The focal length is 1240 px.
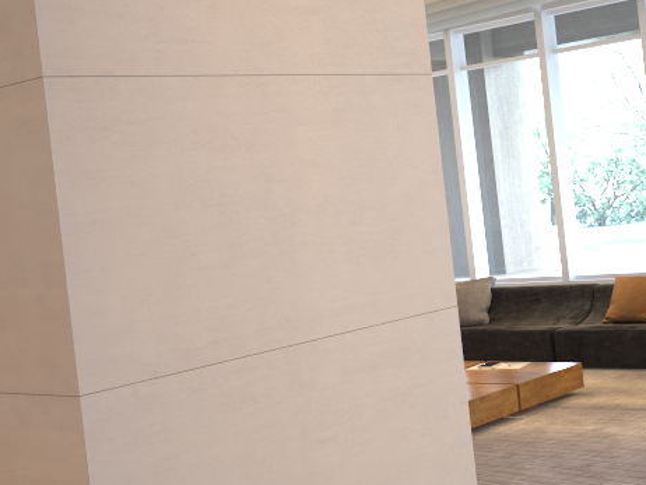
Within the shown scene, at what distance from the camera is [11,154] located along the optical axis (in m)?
2.48

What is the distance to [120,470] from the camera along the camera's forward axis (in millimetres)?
2482

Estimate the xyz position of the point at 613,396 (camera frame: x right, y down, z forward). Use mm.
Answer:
(1956, 1036, 8393)

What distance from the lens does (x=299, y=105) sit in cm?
292

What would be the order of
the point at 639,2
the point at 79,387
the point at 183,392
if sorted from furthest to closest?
the point at 639,2 > the point at 183,392 > the point at 79,387

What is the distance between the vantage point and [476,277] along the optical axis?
16044mm

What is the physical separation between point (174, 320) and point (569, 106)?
514 inches

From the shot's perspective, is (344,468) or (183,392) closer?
(183,392)

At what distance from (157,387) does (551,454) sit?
470 cm

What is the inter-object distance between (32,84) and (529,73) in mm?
13523

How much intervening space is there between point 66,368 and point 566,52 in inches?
525

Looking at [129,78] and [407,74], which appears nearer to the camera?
[129,78]

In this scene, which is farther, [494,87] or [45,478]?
[494,87]

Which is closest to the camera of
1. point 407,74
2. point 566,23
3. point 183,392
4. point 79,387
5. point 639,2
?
point 79,387

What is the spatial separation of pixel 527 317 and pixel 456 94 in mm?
5973

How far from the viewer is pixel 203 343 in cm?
266

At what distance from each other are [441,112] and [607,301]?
6657mm

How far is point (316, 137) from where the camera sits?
2960mm

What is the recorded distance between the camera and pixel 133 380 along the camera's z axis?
2.52 meters

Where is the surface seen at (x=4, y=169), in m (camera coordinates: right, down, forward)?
(-0.64, -0.15, 2.51)

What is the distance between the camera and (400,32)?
322cm

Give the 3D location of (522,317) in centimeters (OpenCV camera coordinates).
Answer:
(170, 64, 1059)

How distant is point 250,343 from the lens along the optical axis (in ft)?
9.07
